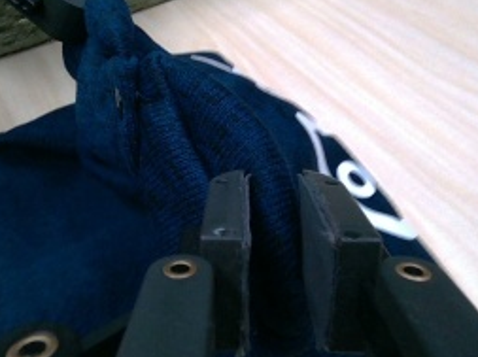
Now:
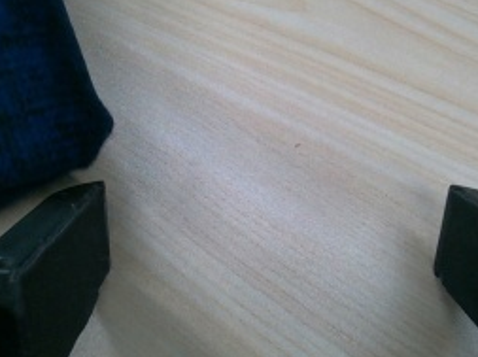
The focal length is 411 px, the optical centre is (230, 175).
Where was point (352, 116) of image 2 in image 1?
out of view
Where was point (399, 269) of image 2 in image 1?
out of view
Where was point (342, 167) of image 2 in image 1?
out of view
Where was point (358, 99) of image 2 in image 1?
out of view
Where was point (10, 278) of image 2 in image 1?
on the gripper
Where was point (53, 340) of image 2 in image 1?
on the gripper
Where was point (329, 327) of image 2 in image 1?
out of view
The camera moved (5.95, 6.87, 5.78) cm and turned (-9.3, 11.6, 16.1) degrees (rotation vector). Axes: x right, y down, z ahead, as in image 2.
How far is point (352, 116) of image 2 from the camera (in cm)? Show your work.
Same point in image 1: out of view, so can't triangulate
Depth by eye ≈ 12.5 cm
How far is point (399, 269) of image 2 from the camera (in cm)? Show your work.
Same point in image 1: out of view, so can't triangulate
Depth by eye ≈ 10.2 cm
